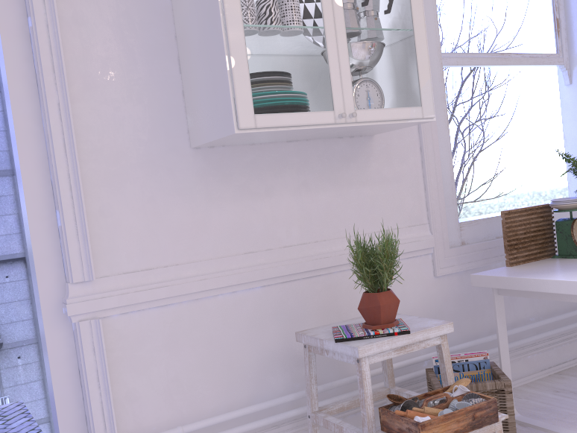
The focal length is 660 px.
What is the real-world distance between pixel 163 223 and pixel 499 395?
4.45ft

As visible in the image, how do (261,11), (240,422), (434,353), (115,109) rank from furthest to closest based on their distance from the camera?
(434,353)
(240,422)
(115,109)
(261,11)

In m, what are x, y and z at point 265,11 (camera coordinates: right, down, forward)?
(-0.07, -0.65, 2.11)

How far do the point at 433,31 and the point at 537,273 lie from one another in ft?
4.02

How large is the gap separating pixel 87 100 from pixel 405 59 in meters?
1.11

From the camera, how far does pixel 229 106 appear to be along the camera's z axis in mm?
2069

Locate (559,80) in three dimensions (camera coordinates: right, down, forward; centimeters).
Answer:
(152, -76, 369)

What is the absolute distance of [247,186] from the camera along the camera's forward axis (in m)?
2.50

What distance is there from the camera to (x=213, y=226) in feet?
7.98

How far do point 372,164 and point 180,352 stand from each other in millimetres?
1111

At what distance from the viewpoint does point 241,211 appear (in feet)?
8.16

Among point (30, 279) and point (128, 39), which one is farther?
point (30, 279)

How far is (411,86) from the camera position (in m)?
2.39

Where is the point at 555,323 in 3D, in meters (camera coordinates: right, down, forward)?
(1.36, 0.54, 3.32)

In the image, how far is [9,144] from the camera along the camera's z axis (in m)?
5.23

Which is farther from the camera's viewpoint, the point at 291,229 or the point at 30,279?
the point at 30,279

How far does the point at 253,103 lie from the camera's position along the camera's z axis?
2.08 meters

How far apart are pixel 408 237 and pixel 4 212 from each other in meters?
3.59

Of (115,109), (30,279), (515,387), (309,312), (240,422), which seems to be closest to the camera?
(115,109)

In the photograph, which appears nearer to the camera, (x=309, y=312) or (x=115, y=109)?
(x=115, y=109)

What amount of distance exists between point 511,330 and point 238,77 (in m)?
1.85

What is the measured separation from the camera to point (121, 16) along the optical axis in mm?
2294

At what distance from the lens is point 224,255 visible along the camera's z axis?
2.45m
